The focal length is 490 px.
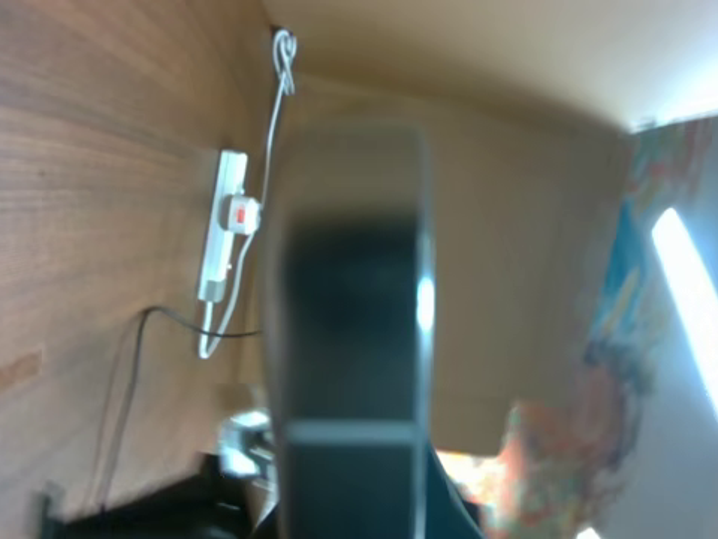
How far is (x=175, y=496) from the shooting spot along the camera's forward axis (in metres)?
0.27

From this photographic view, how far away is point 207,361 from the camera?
78.3 cm

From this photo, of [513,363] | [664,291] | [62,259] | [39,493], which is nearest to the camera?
[62,259]

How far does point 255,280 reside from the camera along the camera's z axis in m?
1.06

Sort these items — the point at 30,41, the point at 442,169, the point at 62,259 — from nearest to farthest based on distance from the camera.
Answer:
1. the point at 30,41
2. the point at 62,259
3. the point at 442,169

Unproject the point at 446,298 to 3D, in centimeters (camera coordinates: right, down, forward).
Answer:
(19.9, 6.6, 109.3)

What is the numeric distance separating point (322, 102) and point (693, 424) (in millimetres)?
2994

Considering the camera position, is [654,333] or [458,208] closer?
[458,208]

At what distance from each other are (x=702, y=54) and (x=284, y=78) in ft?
2.13

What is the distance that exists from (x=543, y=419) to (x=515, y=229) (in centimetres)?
211.8

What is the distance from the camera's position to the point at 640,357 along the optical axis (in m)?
2.76

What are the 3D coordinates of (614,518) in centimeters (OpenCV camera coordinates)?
(154.9, 151.3, 285.2)

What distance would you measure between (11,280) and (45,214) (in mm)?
44

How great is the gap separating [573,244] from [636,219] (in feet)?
6.34

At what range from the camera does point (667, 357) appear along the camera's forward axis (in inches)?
108.32

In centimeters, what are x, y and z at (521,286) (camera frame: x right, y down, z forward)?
(37.2, 3.9, 109.6)

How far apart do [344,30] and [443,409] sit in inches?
32.66

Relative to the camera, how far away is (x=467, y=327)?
1.11 m

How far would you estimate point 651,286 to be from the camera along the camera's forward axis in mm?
2714

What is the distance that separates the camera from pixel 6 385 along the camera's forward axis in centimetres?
28.4

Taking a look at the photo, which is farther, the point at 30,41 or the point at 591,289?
the point at 591,289

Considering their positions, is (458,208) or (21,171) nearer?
(21,171)

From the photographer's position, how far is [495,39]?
66.9 centimetres
